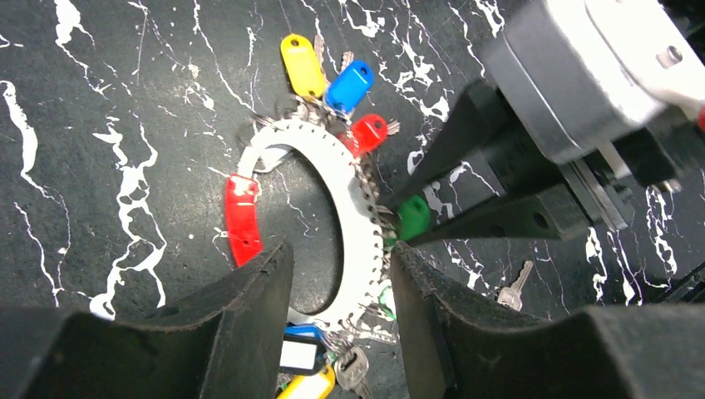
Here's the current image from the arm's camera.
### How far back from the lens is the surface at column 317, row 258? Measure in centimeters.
roughly 23 cm

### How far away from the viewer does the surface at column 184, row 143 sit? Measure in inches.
roughly 8 in

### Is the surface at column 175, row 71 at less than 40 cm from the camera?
yes

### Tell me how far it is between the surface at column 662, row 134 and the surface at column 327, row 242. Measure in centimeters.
roughly 17 cm

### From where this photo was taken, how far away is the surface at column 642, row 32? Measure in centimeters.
roughly 8 cm

